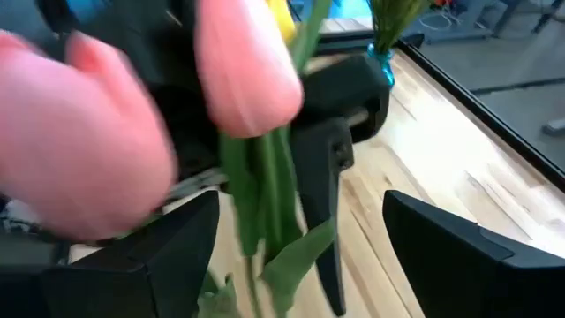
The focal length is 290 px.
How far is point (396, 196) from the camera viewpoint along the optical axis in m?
0.10

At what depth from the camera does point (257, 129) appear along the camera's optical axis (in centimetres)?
8.9

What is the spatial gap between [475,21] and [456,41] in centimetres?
26.5

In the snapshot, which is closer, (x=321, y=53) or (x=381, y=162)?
(x=381, y=162)

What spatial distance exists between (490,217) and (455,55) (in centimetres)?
260.7

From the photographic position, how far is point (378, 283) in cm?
35.0

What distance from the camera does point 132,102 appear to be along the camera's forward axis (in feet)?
0.24

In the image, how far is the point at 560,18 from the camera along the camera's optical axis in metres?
3.04

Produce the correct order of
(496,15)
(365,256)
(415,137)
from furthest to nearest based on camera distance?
(496,15)
(415,137)
(365,256)

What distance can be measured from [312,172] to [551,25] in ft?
14.26

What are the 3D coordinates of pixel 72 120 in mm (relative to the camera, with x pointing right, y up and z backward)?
(-45, 8, -62)

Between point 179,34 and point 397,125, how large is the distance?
520 mm

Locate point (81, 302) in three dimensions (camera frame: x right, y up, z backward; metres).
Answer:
(-0.029, -0.022, -0.042)

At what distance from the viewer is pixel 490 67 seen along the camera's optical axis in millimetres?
2409

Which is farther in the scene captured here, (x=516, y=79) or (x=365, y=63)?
(x=516, y=79)

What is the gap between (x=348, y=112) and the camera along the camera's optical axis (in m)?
0.13

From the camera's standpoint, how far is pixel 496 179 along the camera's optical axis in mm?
473
